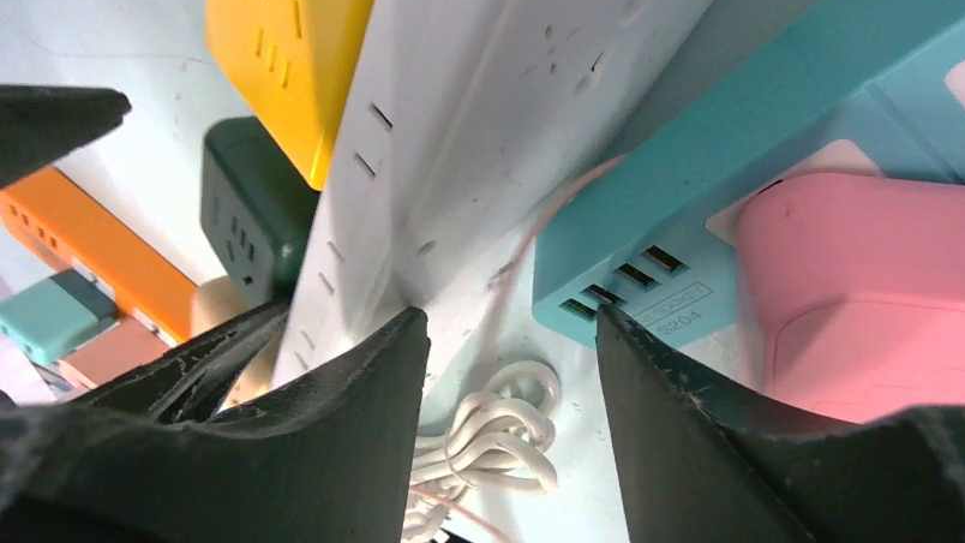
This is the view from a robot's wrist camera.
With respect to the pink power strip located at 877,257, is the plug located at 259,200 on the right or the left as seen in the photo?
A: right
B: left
B: left
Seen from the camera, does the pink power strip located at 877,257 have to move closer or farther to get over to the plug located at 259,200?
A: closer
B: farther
B: farther
